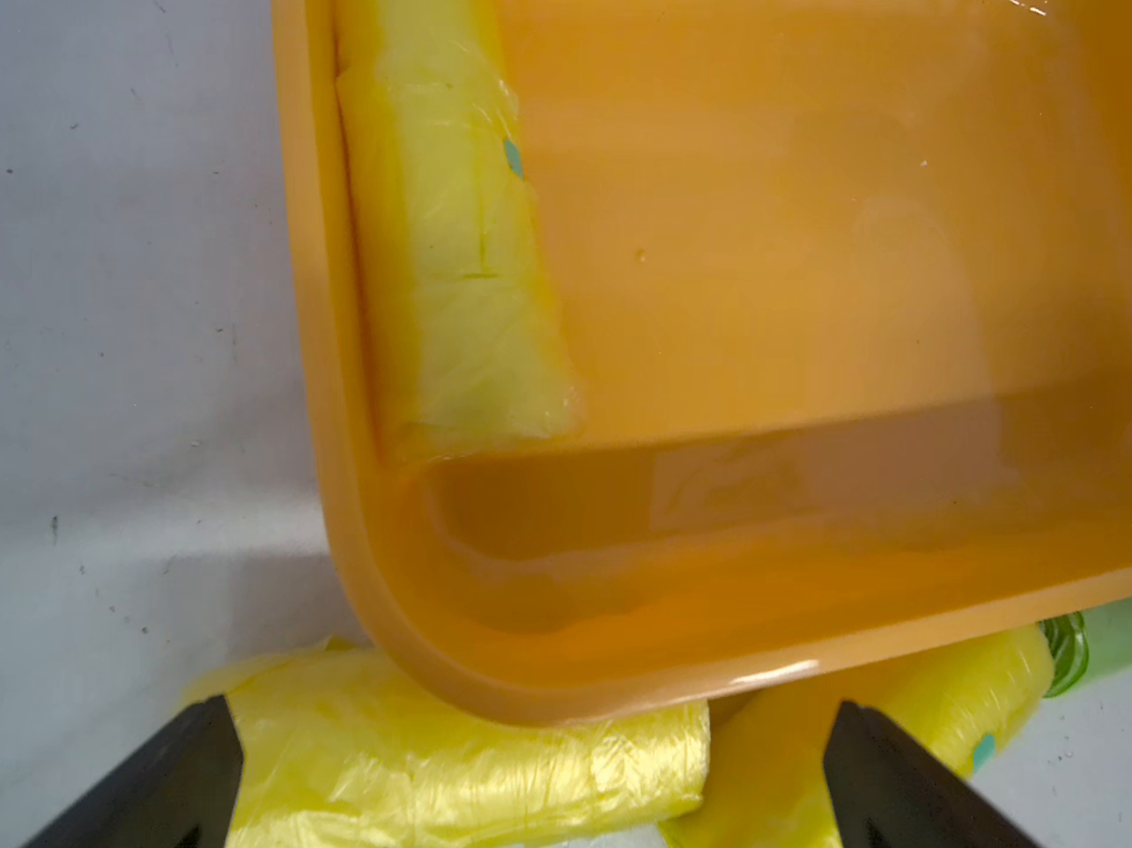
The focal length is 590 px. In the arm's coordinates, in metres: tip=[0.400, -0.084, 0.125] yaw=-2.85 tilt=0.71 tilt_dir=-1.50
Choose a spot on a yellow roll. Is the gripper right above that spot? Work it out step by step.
Yellow roll: pixel (455, 763)
Going straight down, the gripper lands at: (529, 694)
Offset right in the image ≈ -0.014 m
Offset up in the image ≈ -0.020 m
Image right, in the arm's axes = (cos(yaw), sin(yaw)) = (cos(-2.85), sin(-2.85)) = (-0.958, -0.287)
Image up, in the arm's axes = (-sin(yaw), cos(yaw)) = (0.287, -0.958)
Move = offset right · image right + offset up · image up = -0.014 · (-0.958, -0.287) + (-0.020) · (0.287, -0.958) = (0.008, 0.023) m
Goal = tip + move = (0.400, -0.084) + (0.008, 0.023) = (0.408, -0.061) m
Length of the move = √(0.008² + 0.023²) = 0.024 m
Lined up (within 0.02 m)? 0.024 ≥ 0.02, so no
